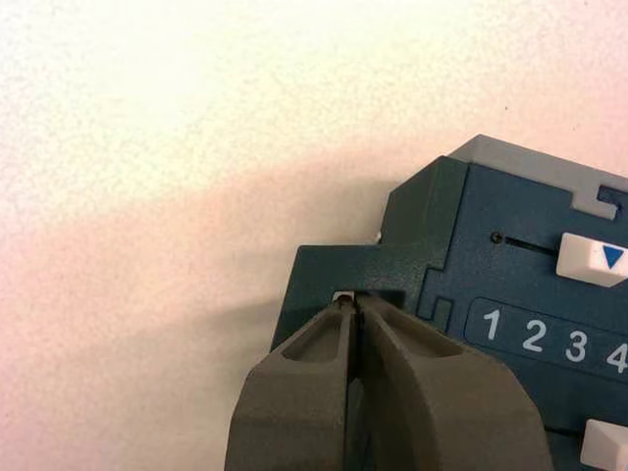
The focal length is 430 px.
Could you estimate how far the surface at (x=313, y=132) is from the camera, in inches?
roughly 8.9 inches
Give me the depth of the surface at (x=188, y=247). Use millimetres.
roughly 218 millimetres
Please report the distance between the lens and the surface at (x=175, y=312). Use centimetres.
roughly 21.5 centimetres
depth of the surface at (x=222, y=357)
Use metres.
roughly 0.215 metres
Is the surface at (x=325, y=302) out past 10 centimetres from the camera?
yes
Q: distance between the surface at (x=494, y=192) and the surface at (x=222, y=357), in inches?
roughly 5.9 inches
